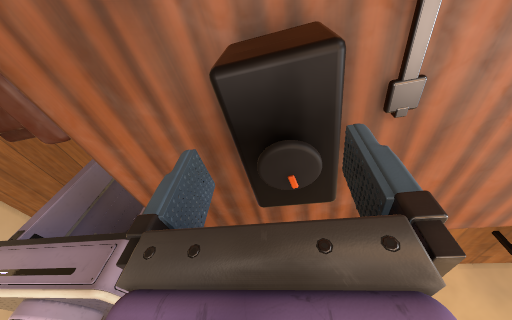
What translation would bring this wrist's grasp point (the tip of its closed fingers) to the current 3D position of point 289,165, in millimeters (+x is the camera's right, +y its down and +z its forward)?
(19, 5, 33)

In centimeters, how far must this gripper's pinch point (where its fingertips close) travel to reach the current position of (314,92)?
6.2

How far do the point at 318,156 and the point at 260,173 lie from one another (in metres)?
0.053

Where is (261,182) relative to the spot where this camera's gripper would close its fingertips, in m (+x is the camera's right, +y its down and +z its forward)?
(-0.004, 0.026, 0.084)

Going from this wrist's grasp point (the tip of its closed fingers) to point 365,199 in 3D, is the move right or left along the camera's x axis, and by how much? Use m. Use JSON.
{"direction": "right", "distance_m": 0.044}

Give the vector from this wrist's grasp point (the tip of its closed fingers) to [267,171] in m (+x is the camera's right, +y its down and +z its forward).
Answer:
(0.000, 0.011, 0.040)

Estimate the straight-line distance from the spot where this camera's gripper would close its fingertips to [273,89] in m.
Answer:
0.054

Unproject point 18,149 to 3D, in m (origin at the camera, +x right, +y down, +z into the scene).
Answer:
(-1.844, -0.082, 1.475)

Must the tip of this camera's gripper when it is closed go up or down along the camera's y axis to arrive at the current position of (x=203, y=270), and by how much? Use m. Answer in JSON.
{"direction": "down", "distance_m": 0.035}

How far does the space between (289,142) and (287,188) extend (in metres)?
0.053

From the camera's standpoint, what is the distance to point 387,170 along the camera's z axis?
0.079 m

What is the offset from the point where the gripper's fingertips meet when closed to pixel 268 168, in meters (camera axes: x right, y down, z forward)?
(0.001, 0.008, 0.037)

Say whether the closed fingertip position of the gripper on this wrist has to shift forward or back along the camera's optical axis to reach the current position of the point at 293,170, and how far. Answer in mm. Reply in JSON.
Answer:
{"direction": "forward", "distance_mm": 37}

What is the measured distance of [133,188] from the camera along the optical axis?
15.26 inches

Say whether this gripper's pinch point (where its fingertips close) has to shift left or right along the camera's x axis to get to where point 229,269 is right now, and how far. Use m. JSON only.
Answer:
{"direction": "left", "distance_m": 0.018}

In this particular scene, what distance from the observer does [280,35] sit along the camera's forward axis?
0.553ft

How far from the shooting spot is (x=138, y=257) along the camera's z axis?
0.069 meters

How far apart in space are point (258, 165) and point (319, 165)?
52 mm

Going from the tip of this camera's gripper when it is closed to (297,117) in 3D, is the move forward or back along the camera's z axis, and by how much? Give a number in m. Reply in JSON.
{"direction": "forward", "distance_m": 0.026}

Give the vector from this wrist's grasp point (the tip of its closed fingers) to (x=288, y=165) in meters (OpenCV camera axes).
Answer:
(0.018, 0.005, 0.033)
